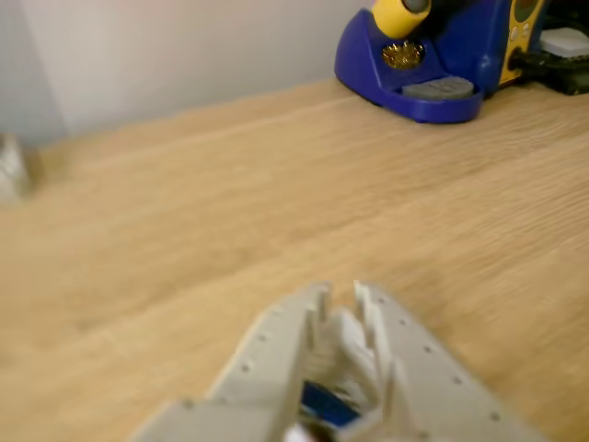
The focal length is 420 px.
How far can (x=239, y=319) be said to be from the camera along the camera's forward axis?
0.190 meters

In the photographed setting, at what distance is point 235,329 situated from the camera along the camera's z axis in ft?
0.607

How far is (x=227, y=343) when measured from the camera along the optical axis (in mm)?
179

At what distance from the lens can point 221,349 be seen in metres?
0.177

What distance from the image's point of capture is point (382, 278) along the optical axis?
0.202 metres

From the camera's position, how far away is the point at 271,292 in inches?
7.92

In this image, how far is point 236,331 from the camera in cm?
18.4
